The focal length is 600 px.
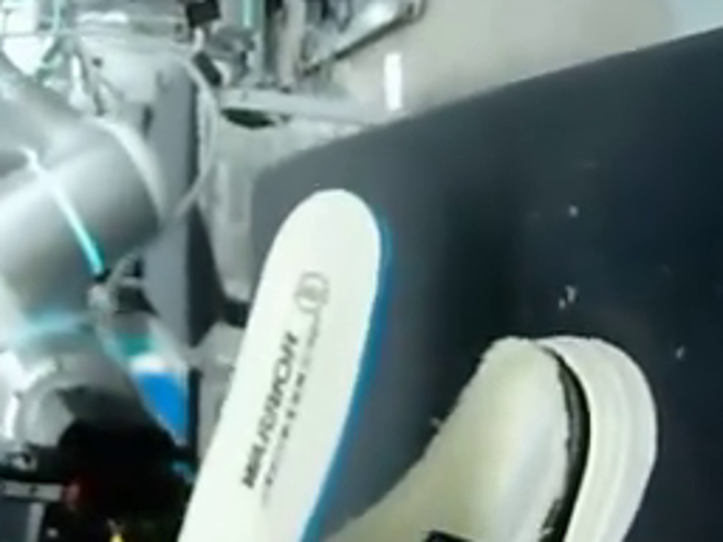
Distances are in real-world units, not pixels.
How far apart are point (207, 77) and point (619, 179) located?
1.242m

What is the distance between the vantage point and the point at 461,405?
0.811 feet

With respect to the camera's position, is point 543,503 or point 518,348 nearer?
point 543,503

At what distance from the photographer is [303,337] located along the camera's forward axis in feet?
0.583

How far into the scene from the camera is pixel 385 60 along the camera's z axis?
1982 millimetres

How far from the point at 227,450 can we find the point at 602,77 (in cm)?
22.0

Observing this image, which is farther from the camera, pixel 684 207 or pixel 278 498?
pixel 684 207

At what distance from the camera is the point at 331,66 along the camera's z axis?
7.850 feet

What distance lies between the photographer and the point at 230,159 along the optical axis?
1.348m

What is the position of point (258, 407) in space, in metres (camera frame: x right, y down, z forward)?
(-0.033, 0.044, 0.187)

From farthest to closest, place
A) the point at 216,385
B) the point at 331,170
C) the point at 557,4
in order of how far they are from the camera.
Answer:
the point at 216,385, the point at 557,4, the point at 331,170

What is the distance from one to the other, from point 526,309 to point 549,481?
111 millimetres

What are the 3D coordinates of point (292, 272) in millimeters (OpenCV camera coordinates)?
(-22, 0, 191)

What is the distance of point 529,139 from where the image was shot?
29.2 centimetres

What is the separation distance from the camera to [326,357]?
0.540 ft

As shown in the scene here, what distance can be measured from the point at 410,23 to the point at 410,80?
0.625ft

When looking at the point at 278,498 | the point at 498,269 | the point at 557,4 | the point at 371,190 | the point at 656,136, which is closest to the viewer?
the point at 278,498

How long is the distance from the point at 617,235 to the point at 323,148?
0.356 meters

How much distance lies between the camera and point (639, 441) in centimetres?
21.0

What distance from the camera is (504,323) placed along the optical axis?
0.307 meters

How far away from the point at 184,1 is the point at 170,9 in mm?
110

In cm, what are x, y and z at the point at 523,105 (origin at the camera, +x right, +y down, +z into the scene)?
(8.7, -8.5, 29.4)

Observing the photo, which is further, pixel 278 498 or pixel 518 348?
pixel 518 348
